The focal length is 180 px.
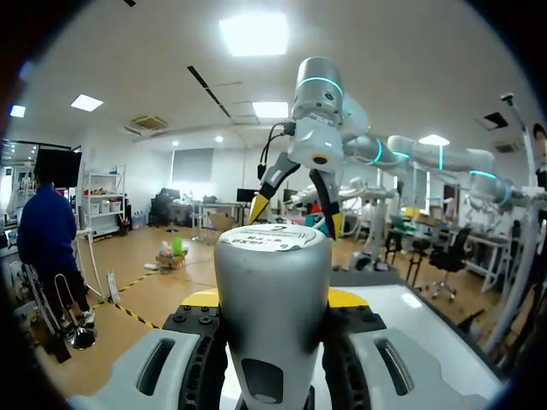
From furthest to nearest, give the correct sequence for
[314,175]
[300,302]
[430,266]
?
[430,266] → [314,175] → [300,302]

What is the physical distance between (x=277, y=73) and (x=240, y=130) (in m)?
2.141

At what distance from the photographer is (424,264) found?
2.455 metres

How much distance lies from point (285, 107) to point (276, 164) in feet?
9.884

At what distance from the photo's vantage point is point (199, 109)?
2.879m

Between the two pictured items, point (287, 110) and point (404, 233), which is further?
point (287, 110)

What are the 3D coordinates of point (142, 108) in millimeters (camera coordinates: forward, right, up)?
(2371, -2437, 1814)

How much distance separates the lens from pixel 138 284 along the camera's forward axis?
157.5cm

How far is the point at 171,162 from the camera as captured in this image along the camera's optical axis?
5066mm

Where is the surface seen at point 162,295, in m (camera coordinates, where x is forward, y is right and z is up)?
(1.507, -1.189, -0.947)

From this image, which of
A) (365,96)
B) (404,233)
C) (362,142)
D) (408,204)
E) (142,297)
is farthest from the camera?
(408,204)

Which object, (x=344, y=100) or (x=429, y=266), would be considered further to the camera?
(x=429, y=266)

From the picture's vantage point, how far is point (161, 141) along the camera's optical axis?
4157 mm

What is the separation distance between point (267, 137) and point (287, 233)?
4.604m

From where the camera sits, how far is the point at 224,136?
427.7 cm

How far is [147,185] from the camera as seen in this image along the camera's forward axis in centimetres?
427.5

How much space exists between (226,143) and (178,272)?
3871 mm

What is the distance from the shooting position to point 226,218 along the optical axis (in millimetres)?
3407

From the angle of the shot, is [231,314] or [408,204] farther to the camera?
[408,204]

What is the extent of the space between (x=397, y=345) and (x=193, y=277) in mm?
2462

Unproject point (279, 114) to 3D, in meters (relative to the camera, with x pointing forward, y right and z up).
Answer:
(3.126, 0.096, 1.698)

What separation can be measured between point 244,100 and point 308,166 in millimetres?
2936

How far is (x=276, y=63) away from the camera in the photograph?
1.667 m
